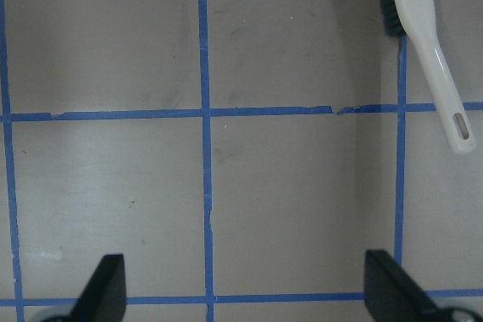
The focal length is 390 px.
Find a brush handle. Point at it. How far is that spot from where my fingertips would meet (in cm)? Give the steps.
Where the fingertips would meet: at (243, 263), depth ≈ 16.0 cm
Brush handle: at (447, 103), depth ≈ 39.8 cm
Forward = object depth - fingertip depth = 39.8 - 16.0 = 23.8 cm
Right of the fingertips ≈ 22.4 cm
Down from the fingertips ≈ -7.2 cm
Distance = √(forward² + right² + down²) = √(23.8² + 22.4² + (-7.2)²) = 33.5 cm
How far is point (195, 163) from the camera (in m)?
0.486
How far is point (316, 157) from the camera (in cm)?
48.5
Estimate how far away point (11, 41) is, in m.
0.472
